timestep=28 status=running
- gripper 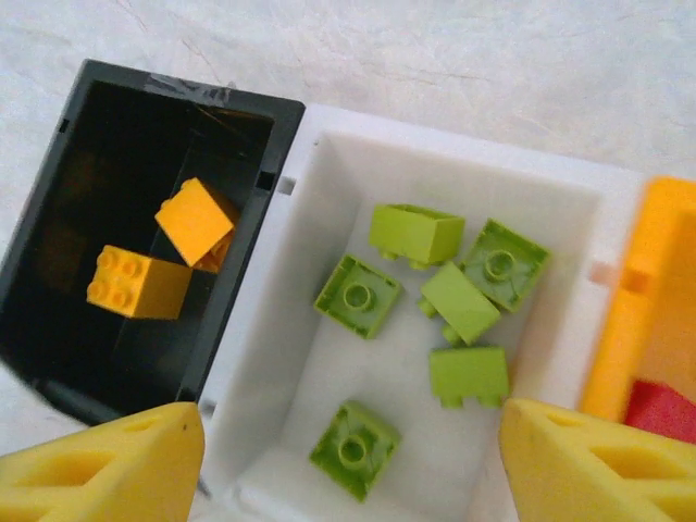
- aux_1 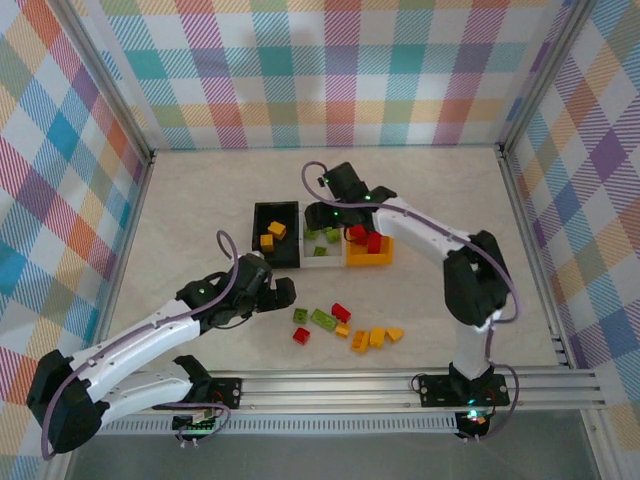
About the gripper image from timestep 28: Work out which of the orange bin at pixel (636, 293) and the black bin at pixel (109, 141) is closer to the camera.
the orange bin
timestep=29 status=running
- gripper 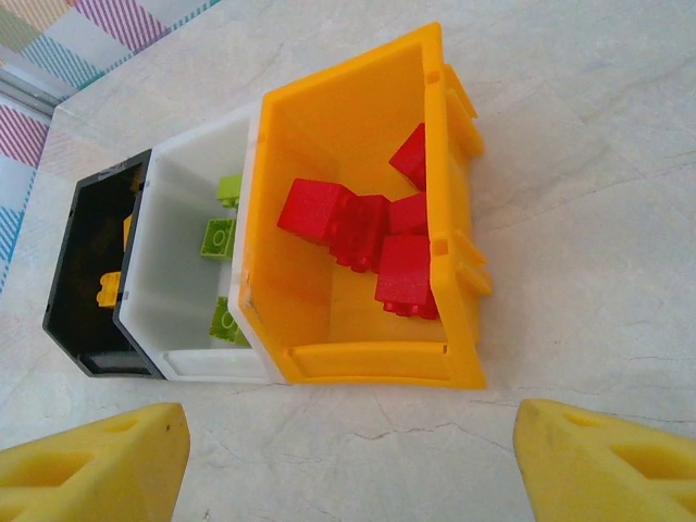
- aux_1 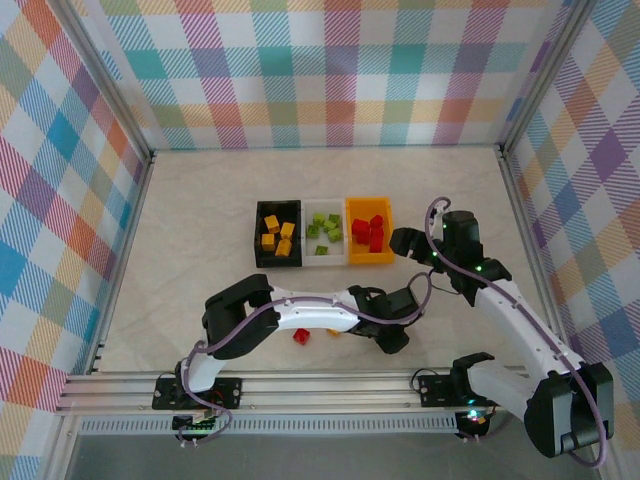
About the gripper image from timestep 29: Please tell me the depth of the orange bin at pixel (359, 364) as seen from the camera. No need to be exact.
23cm
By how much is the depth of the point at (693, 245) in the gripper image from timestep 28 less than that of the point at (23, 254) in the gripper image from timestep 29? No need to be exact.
49cm
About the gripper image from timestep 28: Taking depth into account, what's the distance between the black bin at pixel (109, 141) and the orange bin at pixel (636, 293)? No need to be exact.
23cm
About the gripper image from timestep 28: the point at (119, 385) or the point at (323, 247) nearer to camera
the point at (323, 247)
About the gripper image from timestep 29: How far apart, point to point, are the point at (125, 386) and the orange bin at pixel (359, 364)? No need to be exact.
29cm
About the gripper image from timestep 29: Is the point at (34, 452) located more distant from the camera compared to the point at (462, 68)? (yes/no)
no
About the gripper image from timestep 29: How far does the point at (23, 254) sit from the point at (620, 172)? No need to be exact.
75cm
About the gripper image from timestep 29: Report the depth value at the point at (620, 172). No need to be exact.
22cm
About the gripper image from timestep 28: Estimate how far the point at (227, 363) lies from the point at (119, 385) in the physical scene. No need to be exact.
12cm
